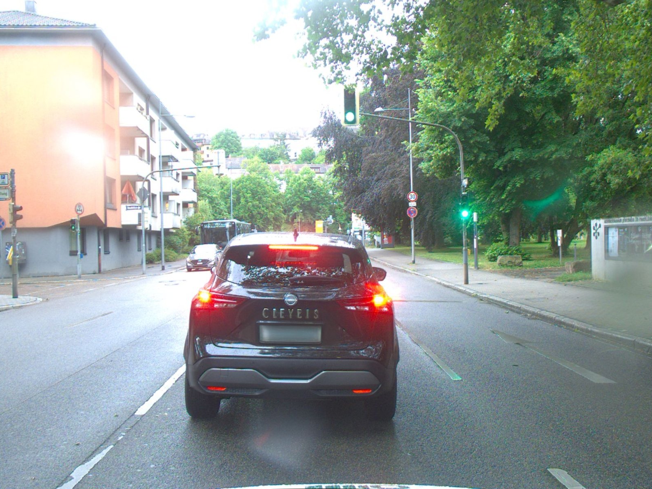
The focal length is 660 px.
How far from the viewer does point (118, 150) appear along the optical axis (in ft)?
126

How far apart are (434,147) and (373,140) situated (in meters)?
25.3

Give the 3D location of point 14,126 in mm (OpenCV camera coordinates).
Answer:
(-15695, -5655, 32987)

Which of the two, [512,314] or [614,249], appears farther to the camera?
[614,249]

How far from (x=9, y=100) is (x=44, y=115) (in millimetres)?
1808

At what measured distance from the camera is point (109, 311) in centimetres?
1568

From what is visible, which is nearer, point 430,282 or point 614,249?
point 614,249

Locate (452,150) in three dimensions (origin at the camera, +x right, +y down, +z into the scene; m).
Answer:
(6.07, -4.29, 31.67)

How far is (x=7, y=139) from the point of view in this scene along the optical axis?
32946 mm

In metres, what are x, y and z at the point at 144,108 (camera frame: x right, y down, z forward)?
(-12.82, -9.13, 46.24)

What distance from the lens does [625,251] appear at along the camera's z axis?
1904 cm

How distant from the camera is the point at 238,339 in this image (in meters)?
5.12

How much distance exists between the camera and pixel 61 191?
3320 centimetres

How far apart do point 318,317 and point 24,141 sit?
1268 inches

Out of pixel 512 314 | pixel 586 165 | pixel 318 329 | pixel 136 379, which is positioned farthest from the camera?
pixel 586 165

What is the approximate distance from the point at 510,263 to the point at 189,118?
2054 cm

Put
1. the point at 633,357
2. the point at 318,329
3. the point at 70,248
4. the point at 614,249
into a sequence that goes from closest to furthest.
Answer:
the point at 318,329
the point at 633,357
the point at 614,249
the point at 70,248

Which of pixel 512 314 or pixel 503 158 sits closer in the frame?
pixel 512 314

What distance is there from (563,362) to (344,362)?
15.3 feet

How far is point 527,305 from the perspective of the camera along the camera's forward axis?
15.5m

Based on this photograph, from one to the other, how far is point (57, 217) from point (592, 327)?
92.8 ft

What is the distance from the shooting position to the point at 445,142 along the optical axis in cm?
3259

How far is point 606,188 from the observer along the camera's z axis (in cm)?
3114
